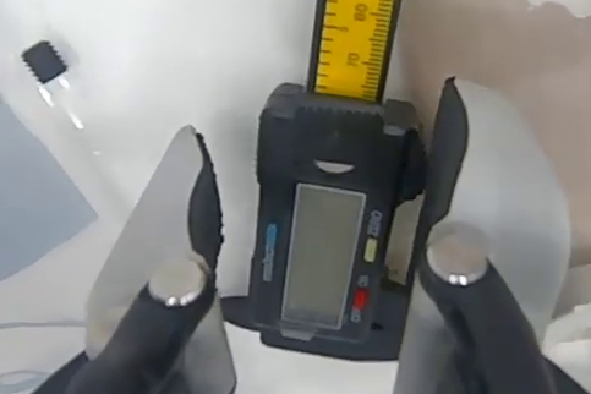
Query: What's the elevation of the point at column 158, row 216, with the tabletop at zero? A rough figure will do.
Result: 0.04 metres
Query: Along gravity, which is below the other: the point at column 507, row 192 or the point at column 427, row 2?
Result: the point at column 427, row 2
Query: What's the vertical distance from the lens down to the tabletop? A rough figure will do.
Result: 0.12 metres
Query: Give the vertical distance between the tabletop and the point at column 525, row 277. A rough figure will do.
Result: 0.04 metres
